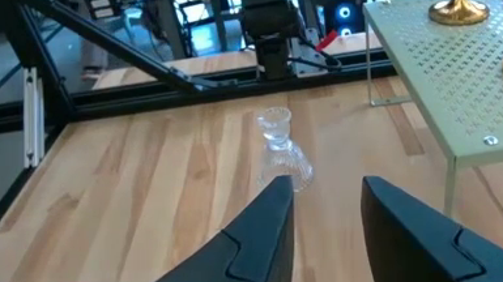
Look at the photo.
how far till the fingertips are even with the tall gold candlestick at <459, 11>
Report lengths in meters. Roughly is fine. Something like 0.39m.
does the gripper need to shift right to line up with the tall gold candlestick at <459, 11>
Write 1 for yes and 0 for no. 1
